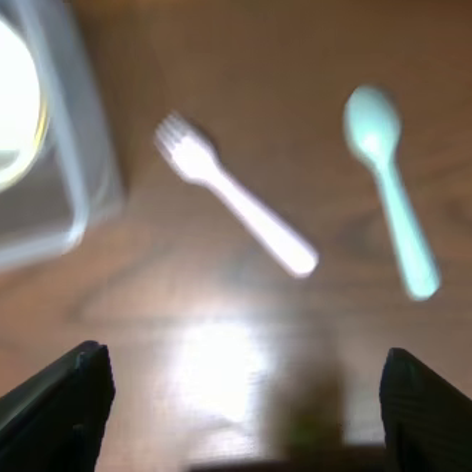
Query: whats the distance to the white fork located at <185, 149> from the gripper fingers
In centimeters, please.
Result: 27.2
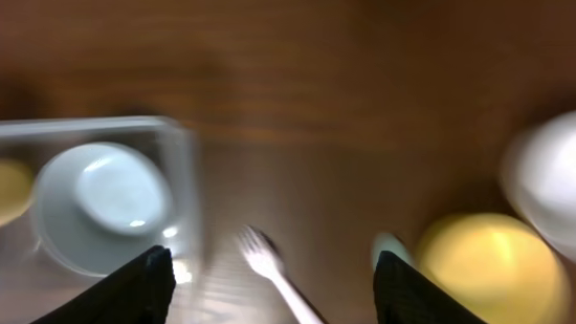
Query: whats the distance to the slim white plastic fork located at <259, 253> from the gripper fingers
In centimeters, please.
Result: 26.3
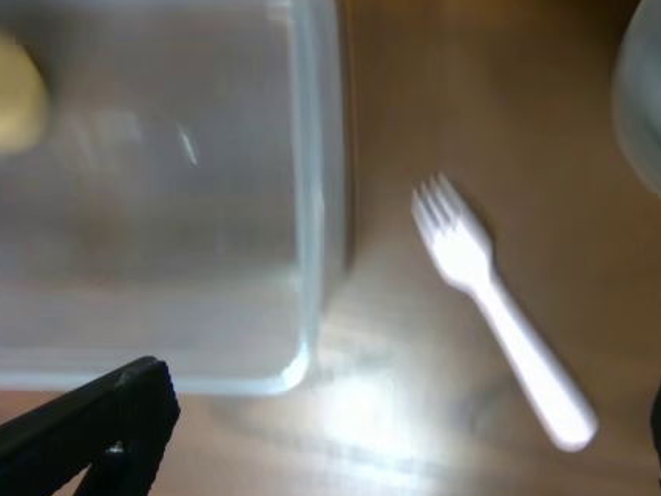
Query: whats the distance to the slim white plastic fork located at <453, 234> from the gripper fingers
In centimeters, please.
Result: 17.3
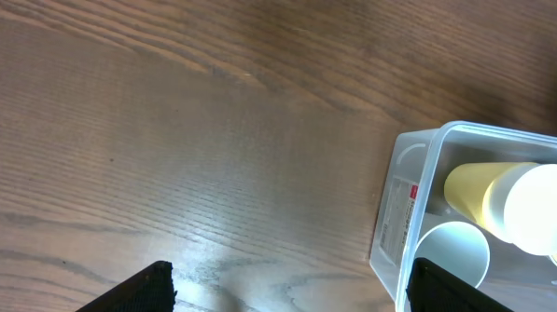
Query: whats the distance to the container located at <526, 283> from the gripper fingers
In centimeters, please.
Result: 44.1
